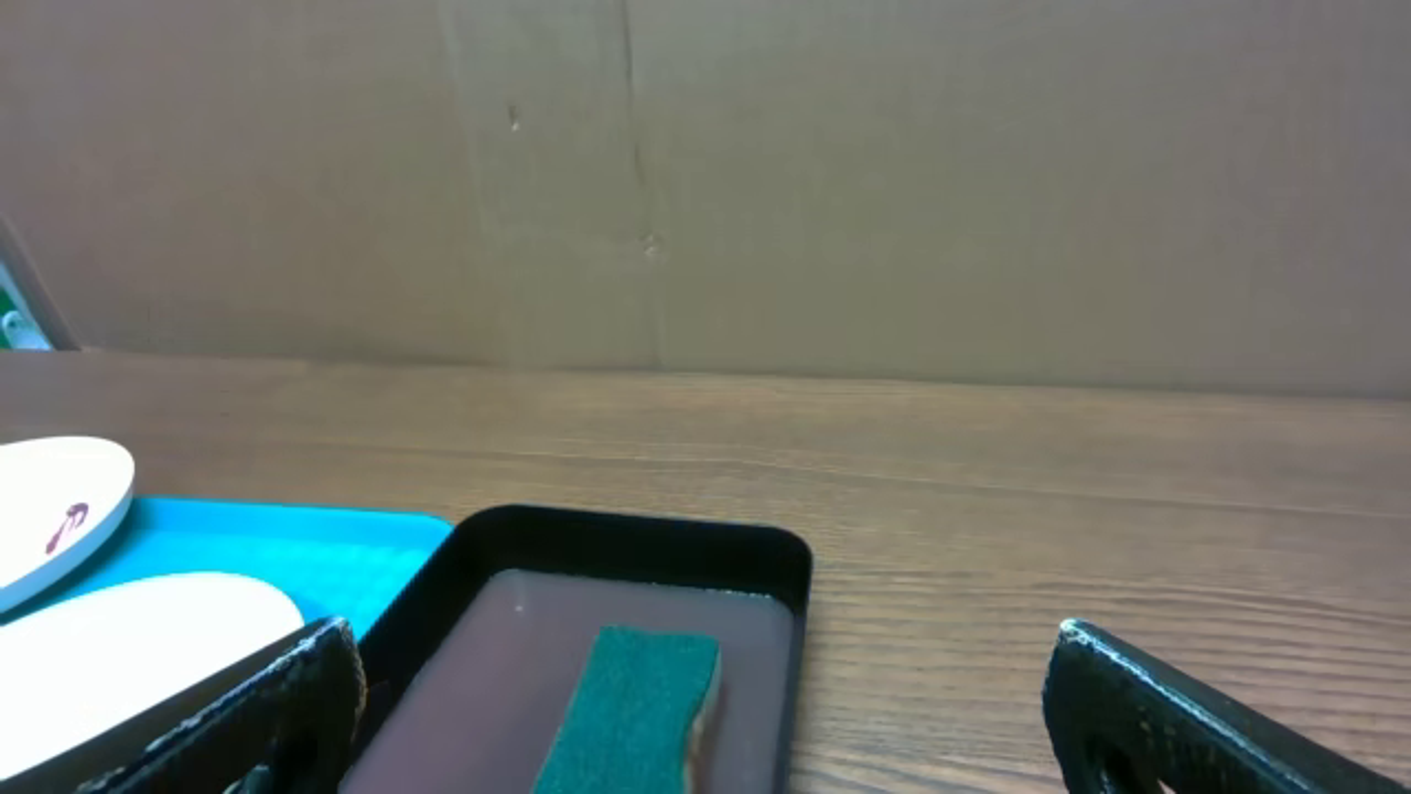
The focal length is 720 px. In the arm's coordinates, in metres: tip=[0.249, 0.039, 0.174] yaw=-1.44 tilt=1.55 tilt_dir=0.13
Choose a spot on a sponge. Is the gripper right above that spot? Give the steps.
Sponge: at (625, 750)
Going straight down, the gripper lands: below the image
Offset right in the image ≈ -0.035 m
Offset up in the image ≈ 0.105 m
Image right, in the arm's axes = (cos(yaw), sin(yaw)) = (cos(-1.44), sin(-1.44)) = (0.130, -0.991)
Image up, in the arm's axes = (-sin(yaw), cos(yaw)) = (0.991, 0.130)
Move = offset right × image right + offset up × image up = -0.035 × (0.130, -0.991) + 0.105 × (0.991, 0.130) = (0.100, 0.048) m
Target = tip + move = (0.249, 0.039) + (0.100, 0.048) = (0.349, 0.087) m
Distance to move = √(0.100² + 0.048²) = 0.111 m
Lined up (within 0.02 m)? 0.111 ≥ 0.02, so no
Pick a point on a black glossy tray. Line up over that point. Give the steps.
Black glossy tray: at (536, 574)
Going straight down, the gripper lands: below the image
Offset right in the image ≈ -0.100 m
Offset up in the image ≈ 0.239 m
Image right, in the arm's axes = (cos(yaw), sin(yaw)) = (cos(-1.44), sin(-1.44)) = (0.130, -0.991)
Image up, in the arm's axes = (-sin(yaw), cos(yaw)) = (0.991, 0.130)
Move = offset right × image right + offset up × image up = -0.100 × (0.130, -0.991) + 0.239 × (0.991, 0.130) = (0.224, 0.130) m
Target = tip + move = (0.249, 0.039) + (0.224, 0.130) = (0.473, 0.169) m
Distance to move = √(0.224² + 0.130²) = 0.259 m
Already lined up (within 0.02 m)? 0.259 ≥ 0.02, so no
